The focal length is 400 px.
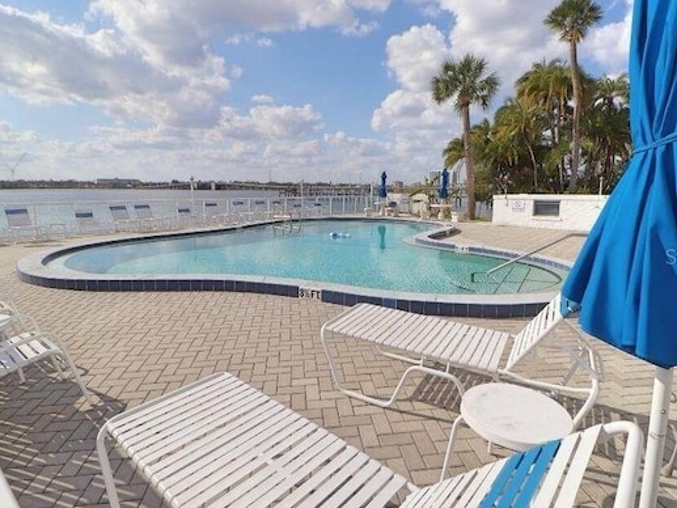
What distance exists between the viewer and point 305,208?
20350 millimetres

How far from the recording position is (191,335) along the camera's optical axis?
431 cm

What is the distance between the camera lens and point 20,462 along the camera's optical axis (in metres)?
2.33

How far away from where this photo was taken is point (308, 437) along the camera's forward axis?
6.52 ft

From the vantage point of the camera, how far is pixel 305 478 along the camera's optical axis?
1740 mm

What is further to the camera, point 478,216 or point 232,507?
point 478,216

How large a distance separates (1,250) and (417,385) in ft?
38.2

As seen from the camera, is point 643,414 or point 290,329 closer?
point 643,414

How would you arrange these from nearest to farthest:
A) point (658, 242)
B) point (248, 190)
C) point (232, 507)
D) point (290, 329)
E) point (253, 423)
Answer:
point (658, 242)
point (232, 507)
point (253, 423)
point (290, 329)
point (248, 190)

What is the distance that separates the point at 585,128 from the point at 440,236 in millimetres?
13397

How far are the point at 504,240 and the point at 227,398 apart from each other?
37.3ft

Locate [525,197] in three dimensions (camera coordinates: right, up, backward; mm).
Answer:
(7201, 2179, -15541)

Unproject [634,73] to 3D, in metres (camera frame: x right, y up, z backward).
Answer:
(1.05, 0.64, -1.45)

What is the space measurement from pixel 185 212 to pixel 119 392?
1366 centimetres

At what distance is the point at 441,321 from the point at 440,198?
19.0 m

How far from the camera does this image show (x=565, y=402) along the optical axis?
10.2 feet

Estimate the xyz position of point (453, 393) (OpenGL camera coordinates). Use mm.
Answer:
(907, -1098, -3149)

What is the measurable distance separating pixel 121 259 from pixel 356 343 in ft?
26.5

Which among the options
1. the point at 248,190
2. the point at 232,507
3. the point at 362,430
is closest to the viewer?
the point at 232,507

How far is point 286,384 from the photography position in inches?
129

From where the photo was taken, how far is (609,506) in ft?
6.60

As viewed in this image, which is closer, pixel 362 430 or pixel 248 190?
pixel 362 430

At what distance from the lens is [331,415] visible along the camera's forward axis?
111 inches
